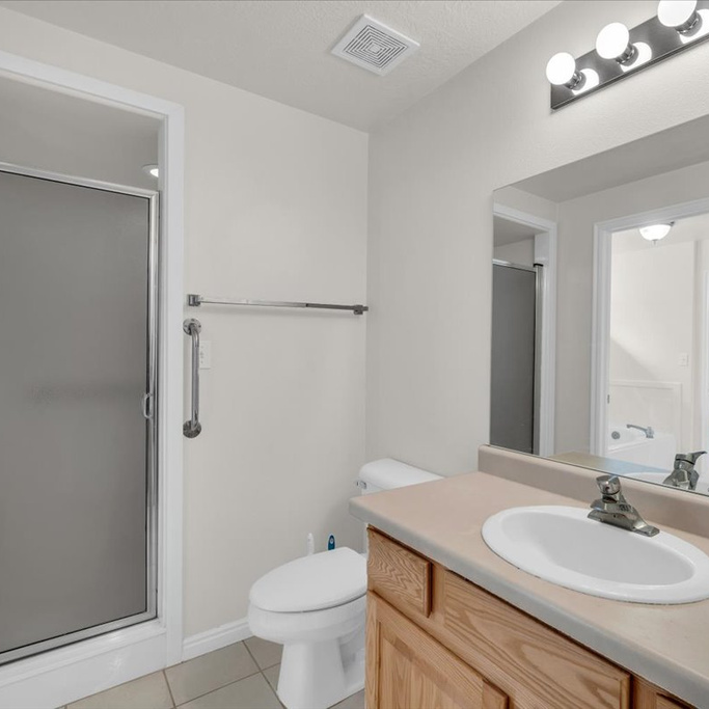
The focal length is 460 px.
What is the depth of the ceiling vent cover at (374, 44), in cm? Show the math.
Opposite edges: (330, 52), (419, 45)
Actual size ≈ 31.8 cm
Size in pixels = √((419 − 330)² + (52 − 45)²) = 89 px
Distance = focal length × actual size ÷ size in pixels = 460 × 31.8 ÷ 89 = 164.4 cm
